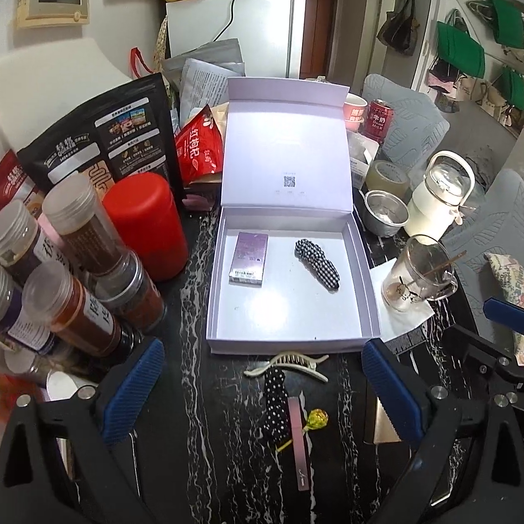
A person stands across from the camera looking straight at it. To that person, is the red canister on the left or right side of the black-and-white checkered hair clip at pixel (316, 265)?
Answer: right
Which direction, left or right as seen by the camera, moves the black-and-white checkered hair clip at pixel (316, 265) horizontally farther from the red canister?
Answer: right
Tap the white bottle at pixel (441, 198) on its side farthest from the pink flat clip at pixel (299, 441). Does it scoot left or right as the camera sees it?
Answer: left
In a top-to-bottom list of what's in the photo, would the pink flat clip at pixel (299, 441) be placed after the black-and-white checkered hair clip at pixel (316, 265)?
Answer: yes
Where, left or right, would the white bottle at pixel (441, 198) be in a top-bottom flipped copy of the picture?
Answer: right
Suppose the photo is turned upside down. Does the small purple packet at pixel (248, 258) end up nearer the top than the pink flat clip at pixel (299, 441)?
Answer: no
